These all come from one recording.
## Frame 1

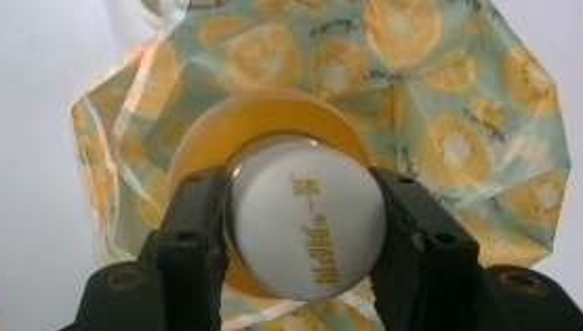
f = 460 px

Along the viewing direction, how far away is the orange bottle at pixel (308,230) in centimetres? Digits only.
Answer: 9.0
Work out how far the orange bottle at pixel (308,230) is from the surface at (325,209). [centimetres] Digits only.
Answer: 0.5
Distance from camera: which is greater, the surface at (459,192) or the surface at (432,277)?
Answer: surface at (459,192)
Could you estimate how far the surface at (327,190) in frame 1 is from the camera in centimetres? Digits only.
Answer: 9.0
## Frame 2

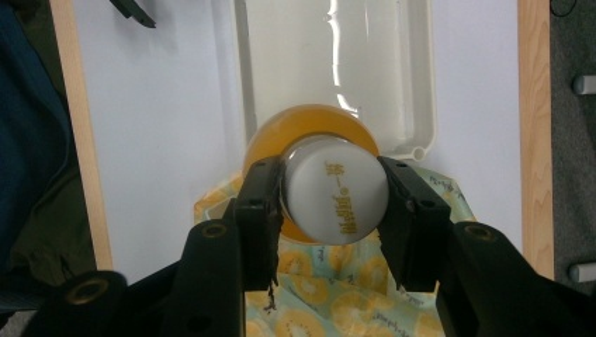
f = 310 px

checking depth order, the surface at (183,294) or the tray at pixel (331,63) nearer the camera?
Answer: surface at (183,294)
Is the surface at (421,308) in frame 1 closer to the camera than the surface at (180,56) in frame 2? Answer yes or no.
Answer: Yes.
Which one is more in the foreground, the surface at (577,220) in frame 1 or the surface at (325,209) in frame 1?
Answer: surface at (325,209) in frame 1
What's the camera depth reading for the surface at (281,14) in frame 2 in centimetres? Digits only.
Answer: 32.1
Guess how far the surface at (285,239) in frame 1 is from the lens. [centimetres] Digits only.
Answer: 8.9
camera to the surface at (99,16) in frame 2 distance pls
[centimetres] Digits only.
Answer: 29.1
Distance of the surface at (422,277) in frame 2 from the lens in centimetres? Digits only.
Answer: 8.0
